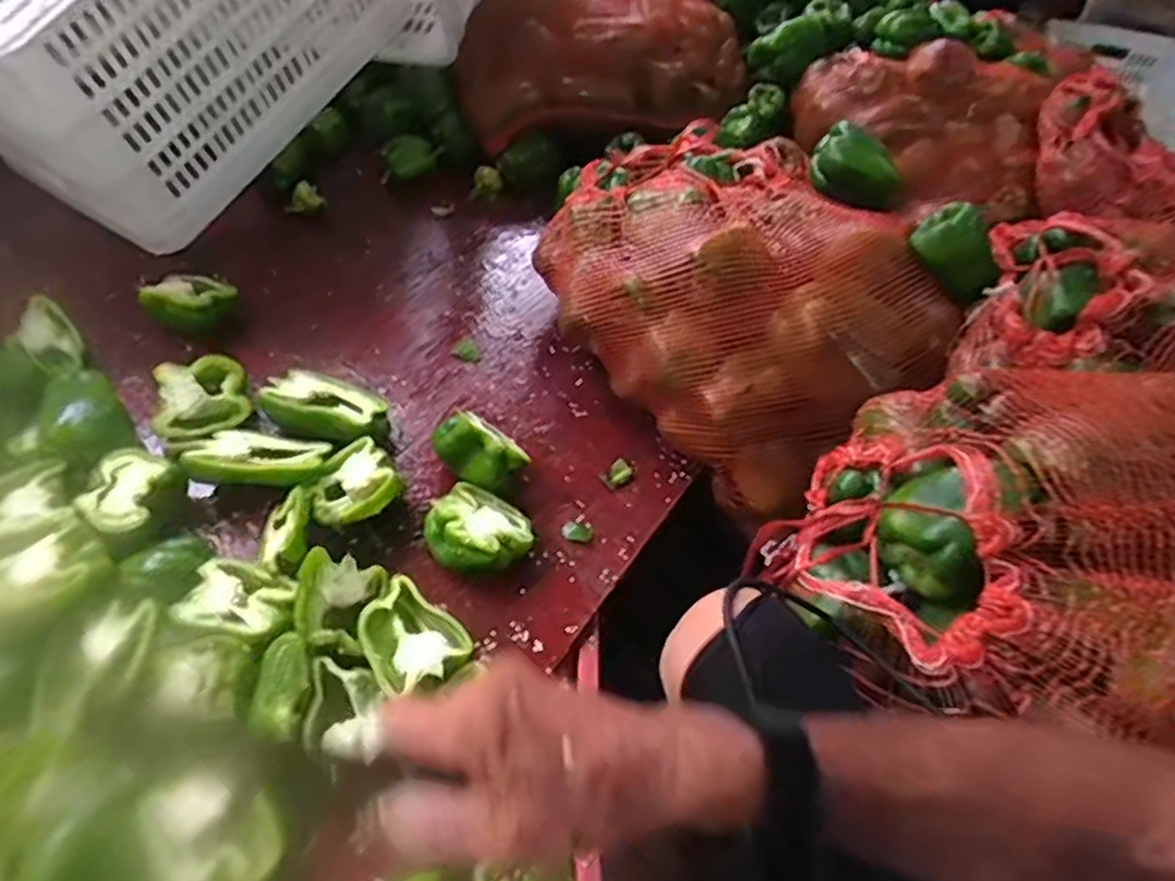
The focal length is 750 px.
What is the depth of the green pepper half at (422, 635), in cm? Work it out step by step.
Edge pixels: (368, 602), (447, 680)
True size ~ 9.1 cm
Size in the image = sqrt((447 - 368)**2 + (680 - 602)**2) = 111 px
Depth = focal length * true size / size in the image = 750 * 9.1 / 111 = 61.5 cm
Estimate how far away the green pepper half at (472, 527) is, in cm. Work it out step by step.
Edge pixels: (423, 527), (533, 528)
True size ~ 10.2 cm
Size in the image = sqrt((533 - 423)**2 + (528 - 527)**2) = 110 px
Depth = focal length * true size / size in the image = 750 * 10.2 / 110 = 69.5 cm
